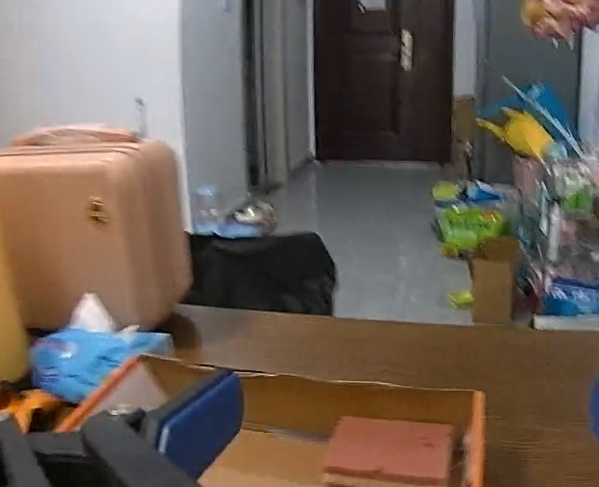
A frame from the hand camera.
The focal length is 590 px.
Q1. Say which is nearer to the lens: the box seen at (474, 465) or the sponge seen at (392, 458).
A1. The box is nearer.

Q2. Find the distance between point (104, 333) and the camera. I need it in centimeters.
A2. 60.3 cm or so.

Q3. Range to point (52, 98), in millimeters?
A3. Depth: 3094 mm.

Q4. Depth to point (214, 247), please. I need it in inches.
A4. 55.7 in or so.

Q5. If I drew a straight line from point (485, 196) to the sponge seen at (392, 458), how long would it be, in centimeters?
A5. Estimated: 265.4 cm.

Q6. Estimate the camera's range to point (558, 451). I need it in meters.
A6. About 0.474 m from the camera.

